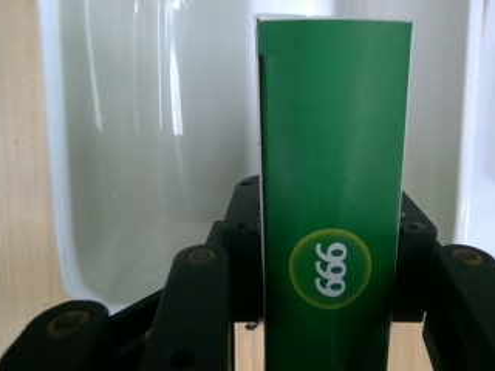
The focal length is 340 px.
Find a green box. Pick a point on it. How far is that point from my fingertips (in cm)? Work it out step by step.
Where the fingertips would meet: pixel (313, 204), depth ≈ 11.2 cm
Green box: pixel (331, 62), depth ≈ 6.3 cm
Forward = object depth − fingertip depth = 6.3 − 11.2 = -4.9 cm
Right of the fingertips ≈ -0.1 cm
Down from the fingertips ≈ -2.9 cm
Total distance = √(forward² + right² + down²) = √((-4.9)² + (-0.1)² + (-2.9)²) = 5.7 cm
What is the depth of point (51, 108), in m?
0.13
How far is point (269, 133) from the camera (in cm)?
6.6
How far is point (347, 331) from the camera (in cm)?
7.5
